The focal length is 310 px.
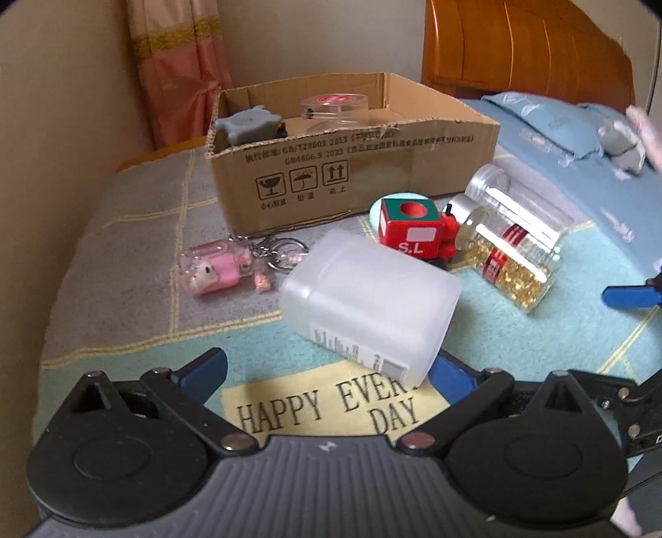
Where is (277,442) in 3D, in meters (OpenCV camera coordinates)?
(-0.011, 0.035, 0.059)

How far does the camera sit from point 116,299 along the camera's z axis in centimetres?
20.0

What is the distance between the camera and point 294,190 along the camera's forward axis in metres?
0.22

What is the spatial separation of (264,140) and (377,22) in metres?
1.05

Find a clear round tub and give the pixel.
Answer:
(335, 108)

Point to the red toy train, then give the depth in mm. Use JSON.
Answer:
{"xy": [414, 234], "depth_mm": 180}

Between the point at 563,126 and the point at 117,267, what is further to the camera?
the point at 563,126

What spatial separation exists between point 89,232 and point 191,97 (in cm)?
54.5

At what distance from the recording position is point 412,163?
233 mm

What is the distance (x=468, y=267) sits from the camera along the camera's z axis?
214 mm

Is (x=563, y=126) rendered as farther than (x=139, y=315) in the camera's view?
Yes

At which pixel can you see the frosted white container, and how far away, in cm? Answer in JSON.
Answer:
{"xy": [368, 306], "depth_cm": 14.4}

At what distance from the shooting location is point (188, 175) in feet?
1.05

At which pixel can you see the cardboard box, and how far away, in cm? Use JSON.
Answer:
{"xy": [352, 166], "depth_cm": 22.0}

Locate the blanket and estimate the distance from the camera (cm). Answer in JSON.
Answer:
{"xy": [124, 232], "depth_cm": 25.4}

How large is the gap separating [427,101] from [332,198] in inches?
8.46

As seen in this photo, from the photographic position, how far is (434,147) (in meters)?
0.23

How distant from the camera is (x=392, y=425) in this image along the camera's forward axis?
14.4 centimetres

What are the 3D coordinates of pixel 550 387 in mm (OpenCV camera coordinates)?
(69, 34, 72)

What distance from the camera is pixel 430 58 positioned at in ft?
2.71

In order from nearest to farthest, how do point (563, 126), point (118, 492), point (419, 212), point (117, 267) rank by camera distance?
point (118, 492) → point (419, 212) → point (117, 267) → point (563, 126)

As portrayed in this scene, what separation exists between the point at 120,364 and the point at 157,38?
713 millimetres

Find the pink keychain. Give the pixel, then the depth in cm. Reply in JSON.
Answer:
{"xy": [224, 269], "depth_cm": 19.5}
